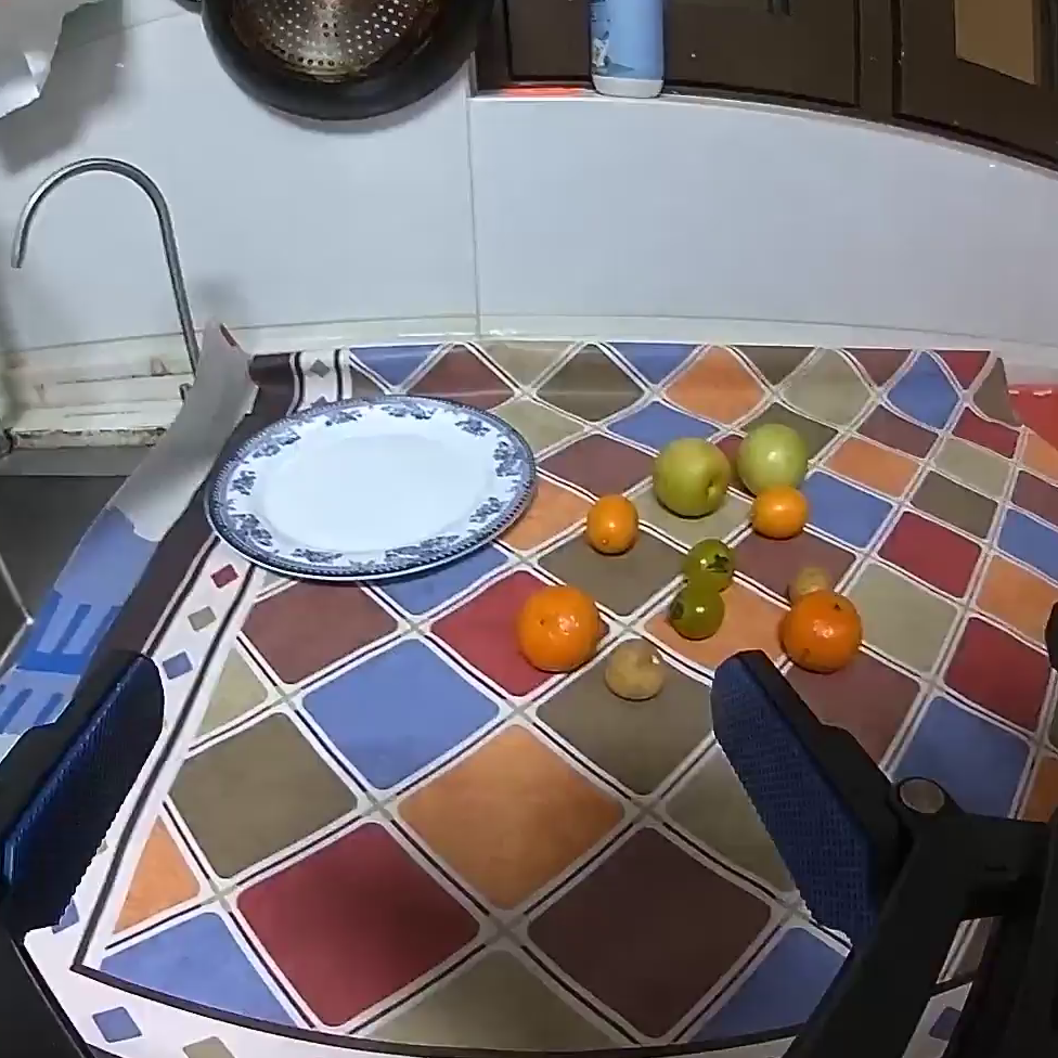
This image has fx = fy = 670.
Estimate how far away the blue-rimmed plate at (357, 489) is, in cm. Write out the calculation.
Real size ≈ 21.6 cm
Opposite edges: (210, 488), (531, 488)
Size in pixels = 531 - 210 = 321 px
Distance = focal length · real size / size in pixels = 670 · 21.6 / 321 = 45.1 cm
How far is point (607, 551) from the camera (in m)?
0.369
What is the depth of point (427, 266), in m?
0.543
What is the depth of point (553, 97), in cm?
45.9
